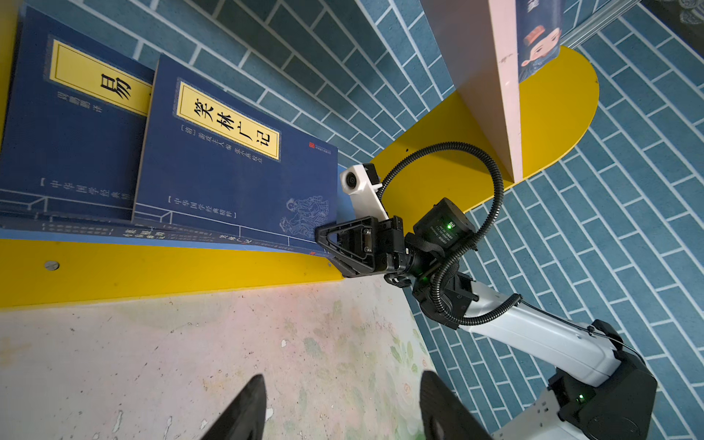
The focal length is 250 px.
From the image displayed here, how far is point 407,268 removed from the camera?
32.6 cm

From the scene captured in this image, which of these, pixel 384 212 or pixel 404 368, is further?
pixel 404 368

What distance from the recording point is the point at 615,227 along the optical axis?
59.7 cm

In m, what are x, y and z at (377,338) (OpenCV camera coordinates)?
(0.087, 0.226, 0.612)

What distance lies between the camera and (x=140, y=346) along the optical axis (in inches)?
10.92

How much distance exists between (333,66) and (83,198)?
471 mm

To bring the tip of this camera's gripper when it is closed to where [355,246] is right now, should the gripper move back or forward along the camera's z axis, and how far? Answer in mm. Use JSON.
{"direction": "forward", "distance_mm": 192}

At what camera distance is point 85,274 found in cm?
26.2

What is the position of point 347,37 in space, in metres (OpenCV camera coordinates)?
(0.008, -0.346, 0.449)

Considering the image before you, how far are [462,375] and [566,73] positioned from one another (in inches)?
30.26

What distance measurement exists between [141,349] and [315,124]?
525 millimetres

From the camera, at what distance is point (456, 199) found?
45.0 centimetres

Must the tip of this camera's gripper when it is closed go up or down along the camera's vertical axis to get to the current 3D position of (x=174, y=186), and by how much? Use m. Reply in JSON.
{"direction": "up", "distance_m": 0.088}

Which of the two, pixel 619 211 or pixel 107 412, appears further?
pixel 619 211

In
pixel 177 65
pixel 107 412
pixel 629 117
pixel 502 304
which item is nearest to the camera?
pixel 177 65

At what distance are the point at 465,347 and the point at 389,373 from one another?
1.151 ft

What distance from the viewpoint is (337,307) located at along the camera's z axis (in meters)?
0.553

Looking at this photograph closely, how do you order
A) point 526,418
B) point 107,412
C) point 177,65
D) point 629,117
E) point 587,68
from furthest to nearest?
point 629,117 → point 526,418 → point 587,68 → point 107,412 → point 177,65

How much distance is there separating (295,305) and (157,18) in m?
0.450

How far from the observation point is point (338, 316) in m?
0.540

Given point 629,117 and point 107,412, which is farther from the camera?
point 629,117

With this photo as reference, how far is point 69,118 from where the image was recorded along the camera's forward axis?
157 millimetres

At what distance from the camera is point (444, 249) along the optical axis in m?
0.319

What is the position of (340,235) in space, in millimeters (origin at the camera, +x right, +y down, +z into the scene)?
(-3, -5, 290)

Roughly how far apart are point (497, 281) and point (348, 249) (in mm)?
657

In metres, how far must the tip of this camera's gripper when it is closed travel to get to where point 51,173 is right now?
0.201

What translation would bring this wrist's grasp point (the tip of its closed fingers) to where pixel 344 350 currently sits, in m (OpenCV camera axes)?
(0.005, 0.160, 0.415)
